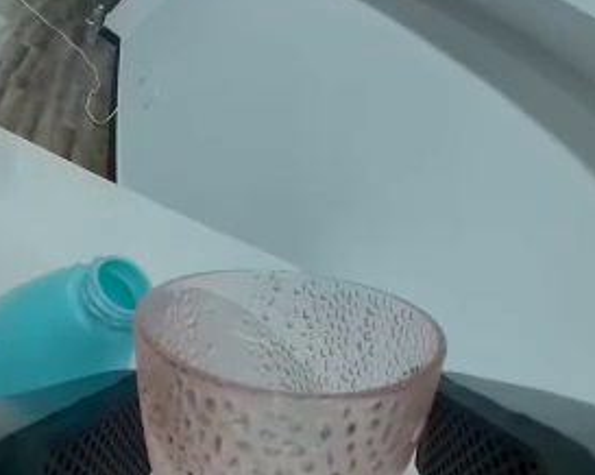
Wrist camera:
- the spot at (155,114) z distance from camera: 146 cm
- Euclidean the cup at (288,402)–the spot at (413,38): 98 cm
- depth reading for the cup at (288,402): 5 cm
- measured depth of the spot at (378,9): 89 cm
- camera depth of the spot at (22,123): 120 cm
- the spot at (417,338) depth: 9 cm
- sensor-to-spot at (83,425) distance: 6 cm
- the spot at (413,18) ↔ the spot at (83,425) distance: 107 cm
